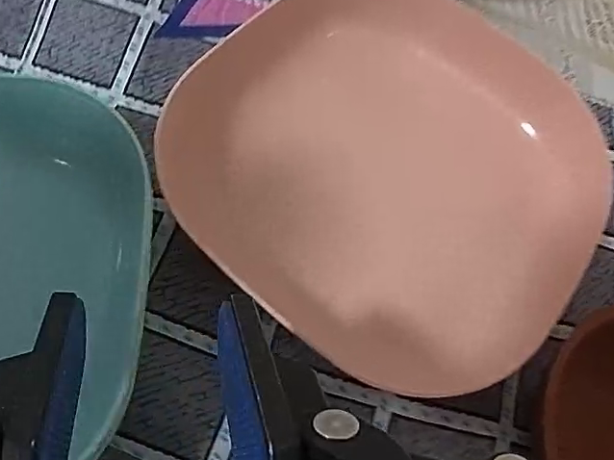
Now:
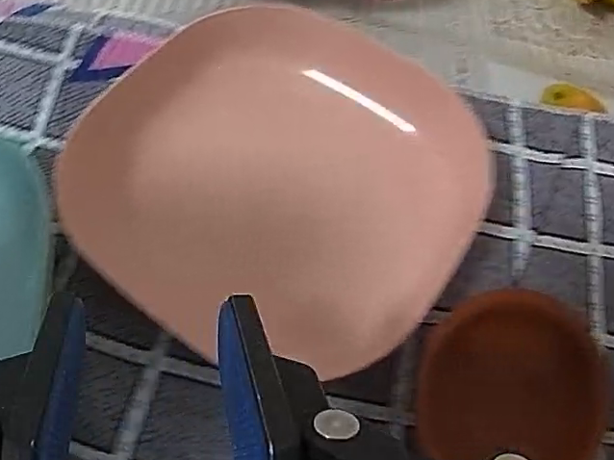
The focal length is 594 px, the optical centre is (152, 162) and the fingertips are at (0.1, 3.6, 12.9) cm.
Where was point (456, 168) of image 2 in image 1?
[575, 173]
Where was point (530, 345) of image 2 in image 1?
out of view
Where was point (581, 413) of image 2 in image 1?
out of view
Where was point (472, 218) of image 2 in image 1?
[596, 230]
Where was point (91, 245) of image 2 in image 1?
[191, 223]
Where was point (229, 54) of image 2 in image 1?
[338, 24]
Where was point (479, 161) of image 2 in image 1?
[601, 167]
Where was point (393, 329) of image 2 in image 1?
[515, 340]
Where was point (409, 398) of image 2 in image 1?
[518, 414]
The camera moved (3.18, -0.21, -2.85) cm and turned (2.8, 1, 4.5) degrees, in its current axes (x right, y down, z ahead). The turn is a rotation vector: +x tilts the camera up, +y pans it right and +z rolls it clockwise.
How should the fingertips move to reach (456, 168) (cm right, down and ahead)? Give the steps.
Match in image 1: (575, 173)
Lens distortion: too large to triangulate
Depth: about 19.8 cm
Right of the camera: about 11.2 cm
Down from the camera: about 0.2 cm
Offset = (right, down, depth) - fingertips = (11.2, 0.2, 19.8) - (0.1, 3.6, 12.9) = (11.1, -3.4, 6.9) cm
Between the fingers? no
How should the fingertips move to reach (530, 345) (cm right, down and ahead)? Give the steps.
Match in image 1: out of view, so can't triangulate
Depth: about 15.8 cm
Right of the camera: about 12.3 cm
Down from the camera: about 6.0 cm
Offset = (right, down, depth) - fingertips = (12.3, 6.0, 15.8) - (0.1, 3.6, 12.9) = (12.2, 2.4, 2.9) cm
Between the fingers? no
